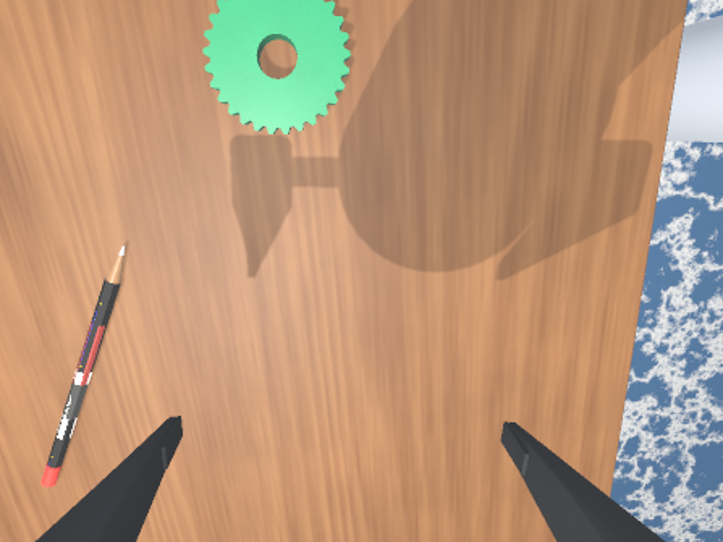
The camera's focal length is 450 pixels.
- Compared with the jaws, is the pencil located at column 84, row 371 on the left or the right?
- Left.
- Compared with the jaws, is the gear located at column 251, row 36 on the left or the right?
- Left.
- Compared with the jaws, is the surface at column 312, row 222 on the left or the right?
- Left.
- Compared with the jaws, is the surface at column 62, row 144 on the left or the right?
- Left.
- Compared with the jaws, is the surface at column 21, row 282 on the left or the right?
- Left.
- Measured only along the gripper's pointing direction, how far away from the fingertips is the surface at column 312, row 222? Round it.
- Roughly 3 inches.
